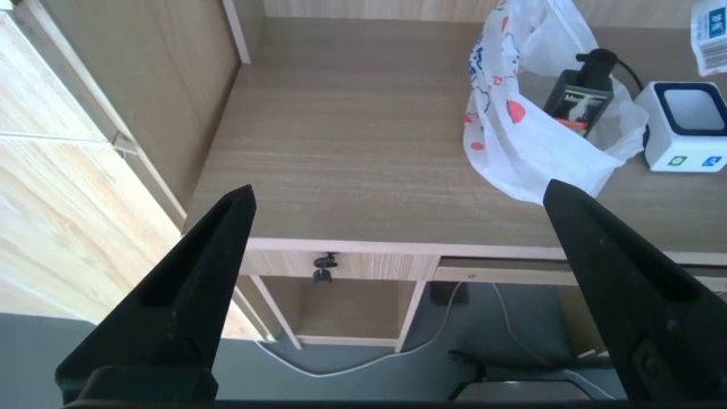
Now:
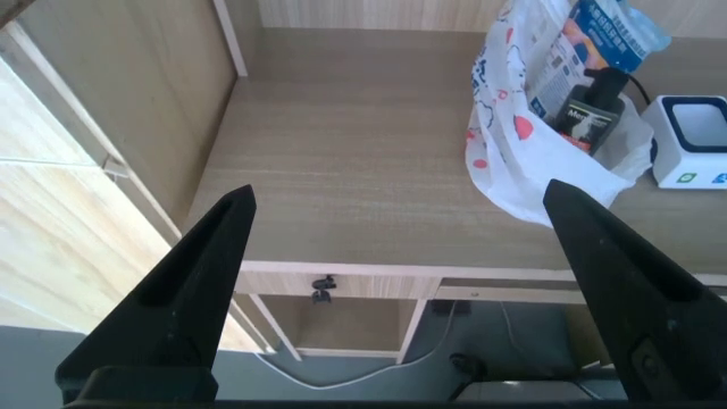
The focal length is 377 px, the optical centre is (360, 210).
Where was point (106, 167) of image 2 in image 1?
[116, 144]
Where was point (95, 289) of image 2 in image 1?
[101, 272]
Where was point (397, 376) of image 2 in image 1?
[396, 365]
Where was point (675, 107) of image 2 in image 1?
[667, 92]
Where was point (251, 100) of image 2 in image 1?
[254, 86]
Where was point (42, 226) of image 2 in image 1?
[51, 205]
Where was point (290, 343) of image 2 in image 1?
[290, 330]
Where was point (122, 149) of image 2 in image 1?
[131, 125]
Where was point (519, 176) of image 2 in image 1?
[515, 158]
